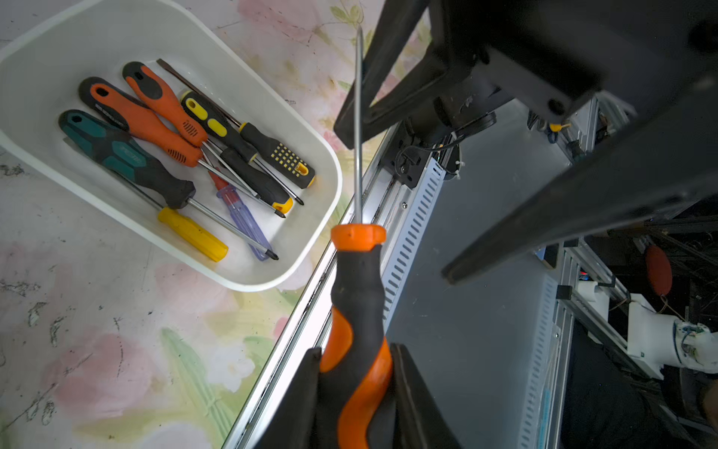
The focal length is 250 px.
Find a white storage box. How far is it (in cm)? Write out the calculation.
Location: (101, 34)
Opposite edges: (112, 216), (222, 42)
Size in pixels = √((222 - 112)² + (216 - 42)²) = 206 px
Actual size ≈ 16.8 cm
Distance from the camera = focal length × actual size / size in pixels = 250 × 16.8 / 206 = 20.4 cm
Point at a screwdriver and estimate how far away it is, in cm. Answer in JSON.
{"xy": [103, 141], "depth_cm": 20.9}
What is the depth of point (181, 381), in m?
0.241
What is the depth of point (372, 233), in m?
0.083
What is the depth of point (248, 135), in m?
0.280
